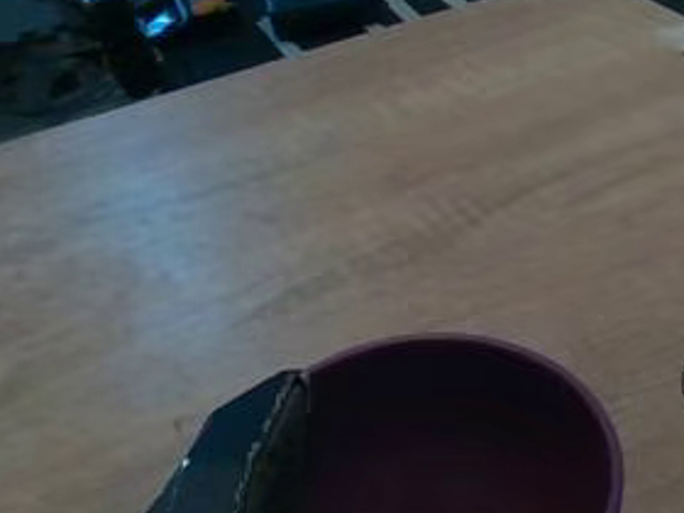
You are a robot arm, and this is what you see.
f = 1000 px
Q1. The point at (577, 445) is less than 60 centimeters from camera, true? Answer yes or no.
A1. yes

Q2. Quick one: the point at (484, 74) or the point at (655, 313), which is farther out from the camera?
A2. point at (484, 74)

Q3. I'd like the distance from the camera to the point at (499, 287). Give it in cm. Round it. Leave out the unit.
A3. 39

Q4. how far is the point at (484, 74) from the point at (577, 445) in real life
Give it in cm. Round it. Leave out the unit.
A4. 33

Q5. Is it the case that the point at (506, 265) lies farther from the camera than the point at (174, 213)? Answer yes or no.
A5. no

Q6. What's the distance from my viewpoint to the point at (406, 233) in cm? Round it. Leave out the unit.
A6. 43

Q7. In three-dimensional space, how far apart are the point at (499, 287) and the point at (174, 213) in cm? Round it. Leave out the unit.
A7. 17

